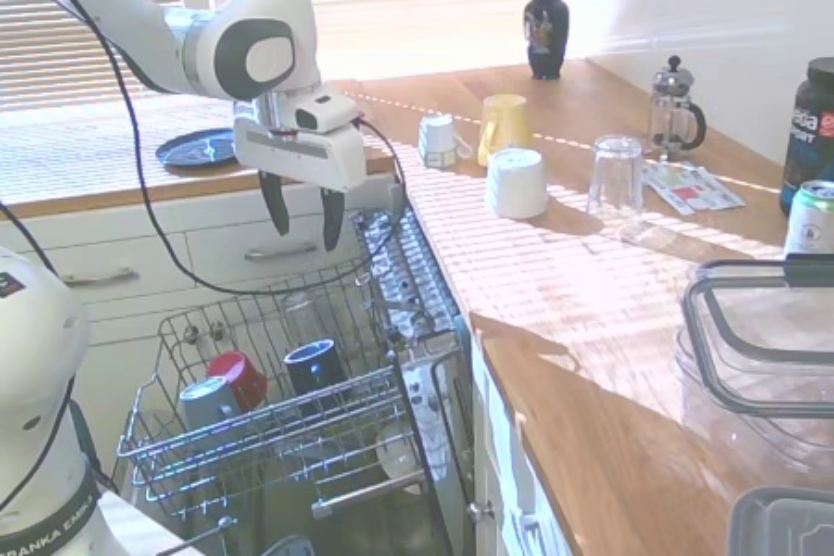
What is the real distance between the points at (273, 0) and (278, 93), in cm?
10.8
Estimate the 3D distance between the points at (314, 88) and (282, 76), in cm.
7.3
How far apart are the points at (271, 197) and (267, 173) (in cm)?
3.5
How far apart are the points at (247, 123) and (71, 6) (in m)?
0.274
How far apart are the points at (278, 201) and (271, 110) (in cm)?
16.0
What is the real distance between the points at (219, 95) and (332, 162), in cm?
15.7
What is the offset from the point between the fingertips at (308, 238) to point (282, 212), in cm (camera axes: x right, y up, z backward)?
-3.6, 3.5, -0.8
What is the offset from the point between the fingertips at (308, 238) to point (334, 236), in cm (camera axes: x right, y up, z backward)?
3.9, 0.5, 3.4
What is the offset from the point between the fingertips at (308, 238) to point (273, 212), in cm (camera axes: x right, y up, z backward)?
-4.8, 3.5, -0.4
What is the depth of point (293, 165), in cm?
91.2
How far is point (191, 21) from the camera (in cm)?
77.9
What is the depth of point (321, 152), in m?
0.878
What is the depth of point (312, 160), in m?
0.889
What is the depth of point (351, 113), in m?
0.869
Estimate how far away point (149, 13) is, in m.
0.794
